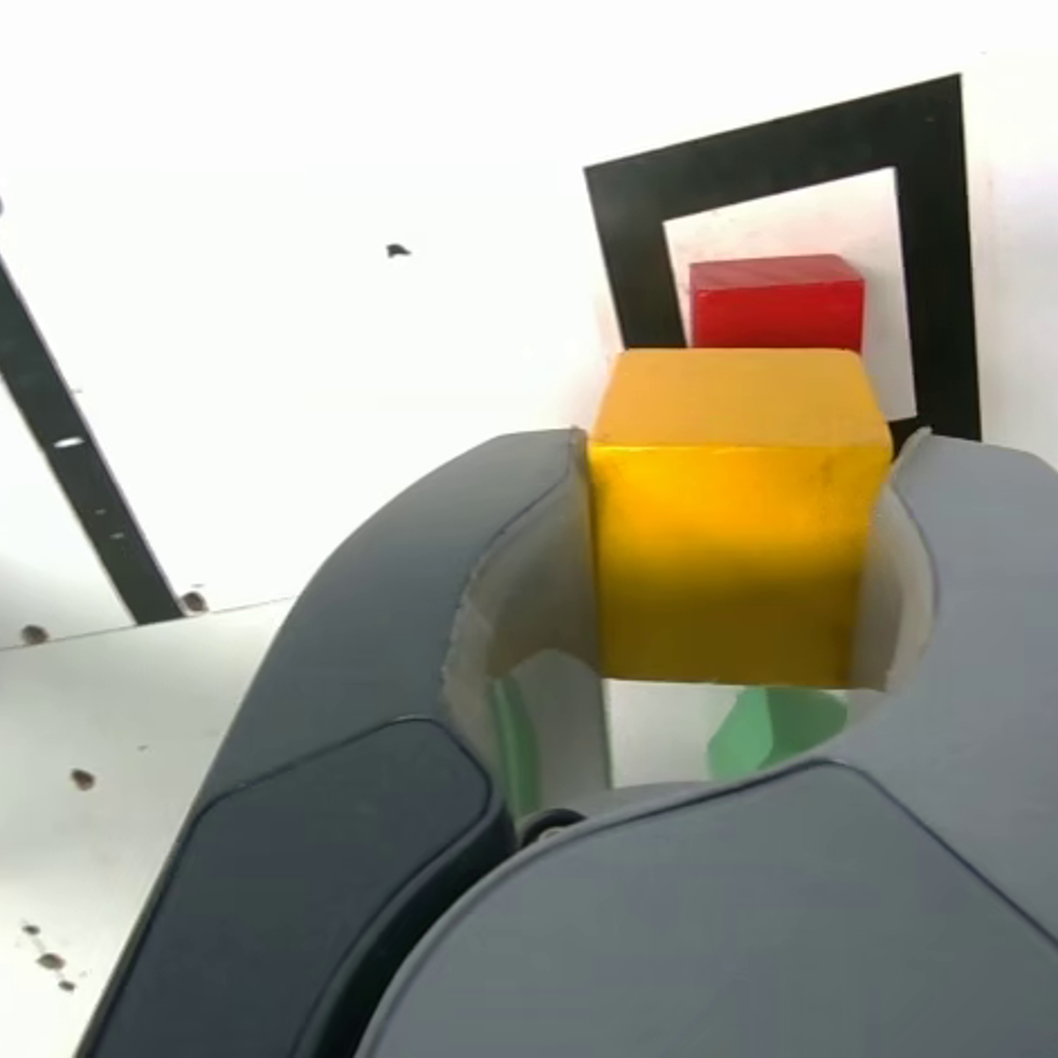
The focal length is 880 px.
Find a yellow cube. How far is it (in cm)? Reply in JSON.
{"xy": [735, 461], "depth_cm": 11.0}
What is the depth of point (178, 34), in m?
0.23
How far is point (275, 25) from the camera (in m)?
0.22
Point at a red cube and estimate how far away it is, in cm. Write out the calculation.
Location: (776, 299)
Opposite edges: (690, 303), (863, 303)
Apparent span = 863 - 690 = 173 px
True span ≈ 4.0 cm
Depth = focal length · true span / apparent span = 880 · 4.0 / 173 = 20.3 cm
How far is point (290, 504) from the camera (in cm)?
28.2
